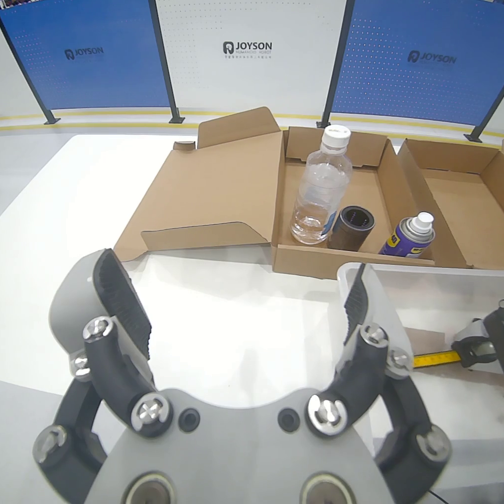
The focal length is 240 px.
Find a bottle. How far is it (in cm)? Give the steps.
Location: (328, 168)
Endpoints: (302, 178), (344, 191)
Size in pixels = sqrt((344 - 302)^2 + (191 - 178)^2) = 44 px
Actual size ≈ 5.8 cm
Distance = focal length * actual size / size in pixels = 240 * 5.8 / 44 = 31.6 cm
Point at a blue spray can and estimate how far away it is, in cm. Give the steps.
Location: (414, 233)
Endpoints: (398, 256), (428, 213)
Size in pixels = sqrt((428 - 398)^2 + (256 - 213)^2) = 52 px
Actual size ≈ 6.3 cm
Distance = focal length * actual size / size in pixels = 240 * 6.3 / 52 = 29.1 cm
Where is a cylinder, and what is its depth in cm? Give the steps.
Location: (354, 222)
Endpoints: (335, 222), (365, 237)
Size in pixels = sqrt((365 - 335)^2 + (237 - 222)^2) = 34 px
Actual size ≈ 4.6 cm
Distance = focal length * actual size / size in pixels = 240 * 4.6 / 34 = 32.5 cm
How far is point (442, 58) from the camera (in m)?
1.711
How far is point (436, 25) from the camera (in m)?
1.553
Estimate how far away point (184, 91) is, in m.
2.239
